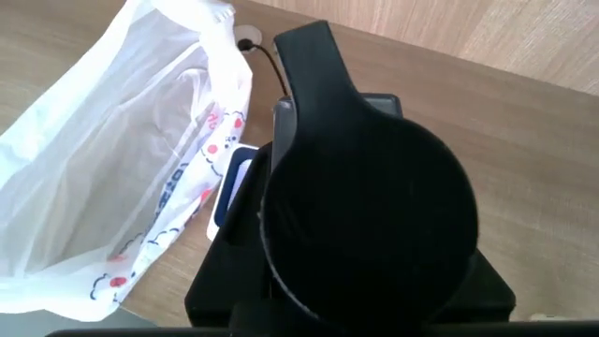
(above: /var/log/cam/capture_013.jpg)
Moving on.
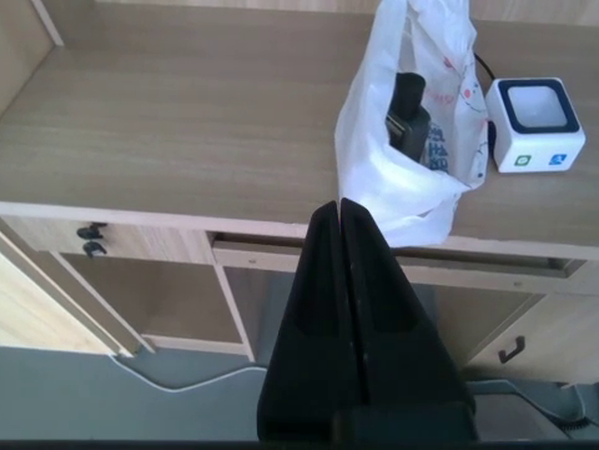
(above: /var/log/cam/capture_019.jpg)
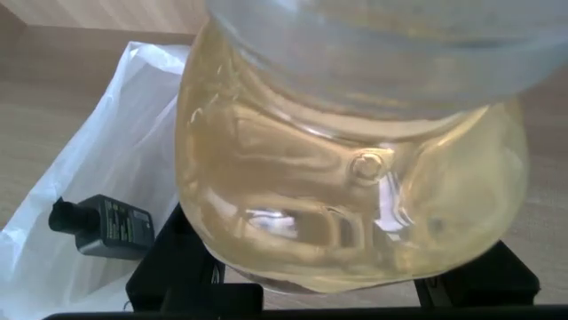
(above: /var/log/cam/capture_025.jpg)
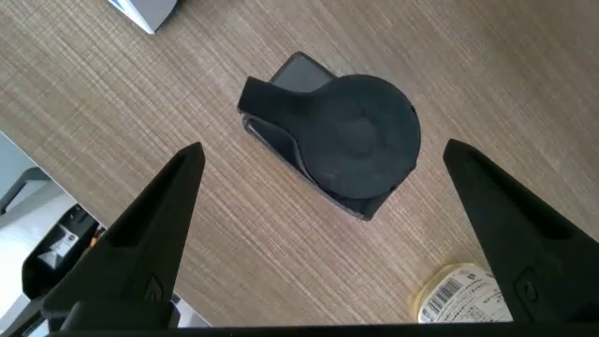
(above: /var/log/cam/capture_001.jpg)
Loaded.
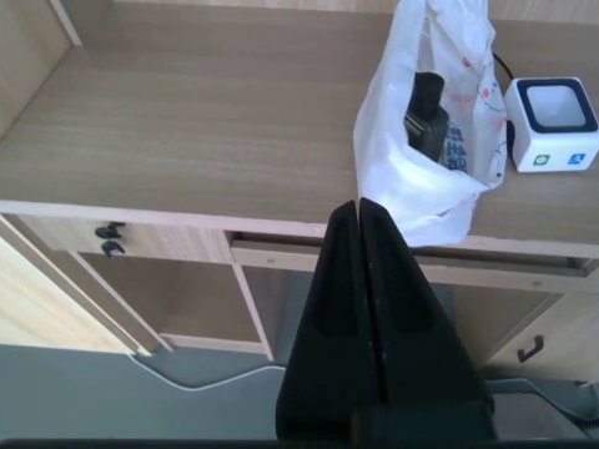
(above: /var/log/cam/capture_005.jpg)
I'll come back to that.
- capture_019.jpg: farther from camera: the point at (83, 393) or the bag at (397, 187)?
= point at (83, 393)
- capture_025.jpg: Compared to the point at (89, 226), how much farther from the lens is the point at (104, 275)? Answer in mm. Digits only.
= 84
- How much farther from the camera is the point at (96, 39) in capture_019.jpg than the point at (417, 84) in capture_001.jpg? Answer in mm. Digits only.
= 486
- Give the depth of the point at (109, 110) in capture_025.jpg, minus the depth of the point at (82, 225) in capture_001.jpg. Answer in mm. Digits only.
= -359
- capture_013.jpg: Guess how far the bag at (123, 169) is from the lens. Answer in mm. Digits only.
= 406
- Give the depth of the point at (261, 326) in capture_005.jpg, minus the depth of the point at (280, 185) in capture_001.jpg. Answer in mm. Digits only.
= 678
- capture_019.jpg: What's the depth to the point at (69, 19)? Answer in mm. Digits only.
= 707
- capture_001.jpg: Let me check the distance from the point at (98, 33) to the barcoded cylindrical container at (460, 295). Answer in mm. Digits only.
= 293
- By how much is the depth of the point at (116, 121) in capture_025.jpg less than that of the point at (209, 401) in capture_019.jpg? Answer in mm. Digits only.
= 688
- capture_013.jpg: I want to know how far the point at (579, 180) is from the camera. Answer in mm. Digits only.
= 398
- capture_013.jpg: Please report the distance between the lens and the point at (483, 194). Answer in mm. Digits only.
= 393
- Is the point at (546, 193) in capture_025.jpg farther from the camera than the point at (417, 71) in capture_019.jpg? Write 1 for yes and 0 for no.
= 0
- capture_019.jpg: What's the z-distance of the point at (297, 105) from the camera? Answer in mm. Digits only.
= 610
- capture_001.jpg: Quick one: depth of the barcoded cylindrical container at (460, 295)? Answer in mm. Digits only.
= 198
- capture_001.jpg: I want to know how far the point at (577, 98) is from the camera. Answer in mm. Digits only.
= 240
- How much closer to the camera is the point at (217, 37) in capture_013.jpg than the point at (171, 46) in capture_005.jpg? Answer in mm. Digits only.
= 366
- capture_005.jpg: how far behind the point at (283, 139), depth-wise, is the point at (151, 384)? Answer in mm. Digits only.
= 539
